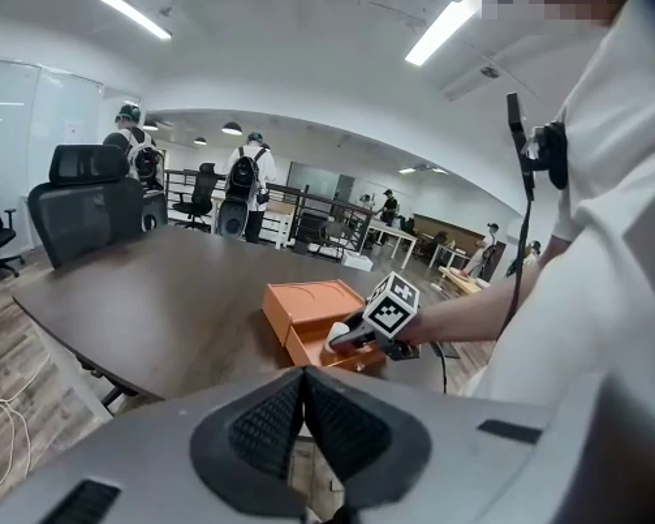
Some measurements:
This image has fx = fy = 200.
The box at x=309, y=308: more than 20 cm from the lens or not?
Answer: yes
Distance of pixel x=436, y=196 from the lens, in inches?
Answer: That's 213.0 in.
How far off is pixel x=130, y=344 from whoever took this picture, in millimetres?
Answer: It's about 245 mm away.
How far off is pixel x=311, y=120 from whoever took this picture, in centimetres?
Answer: Estimated at 286.5 cm.
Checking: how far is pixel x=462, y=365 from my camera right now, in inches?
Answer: Around 68.6 in.
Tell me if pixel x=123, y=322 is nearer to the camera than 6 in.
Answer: no
